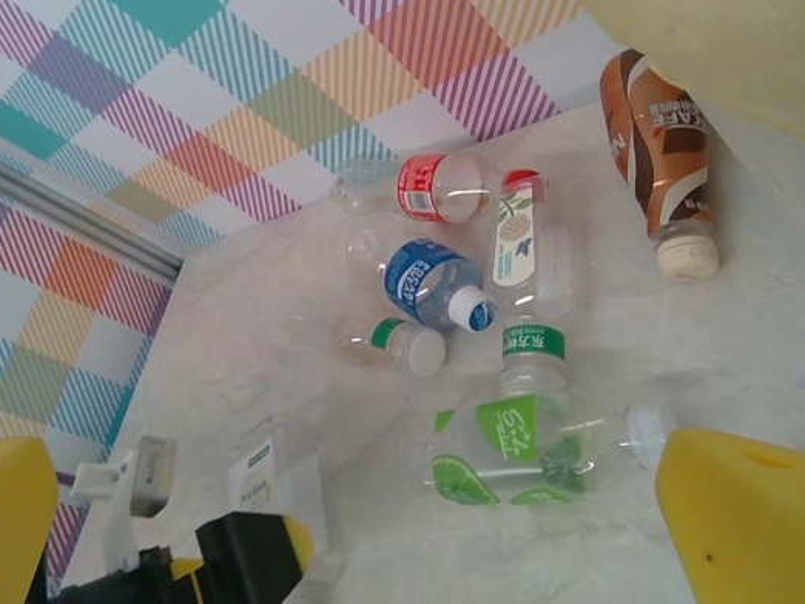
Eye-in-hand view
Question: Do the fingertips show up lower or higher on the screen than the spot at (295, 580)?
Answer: higher

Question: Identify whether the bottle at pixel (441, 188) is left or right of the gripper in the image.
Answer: right

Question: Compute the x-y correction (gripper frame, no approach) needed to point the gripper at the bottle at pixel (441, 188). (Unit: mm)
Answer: right by 79 / down by 119

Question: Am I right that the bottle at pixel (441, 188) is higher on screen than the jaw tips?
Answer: yes

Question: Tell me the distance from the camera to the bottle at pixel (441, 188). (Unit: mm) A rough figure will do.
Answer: 517

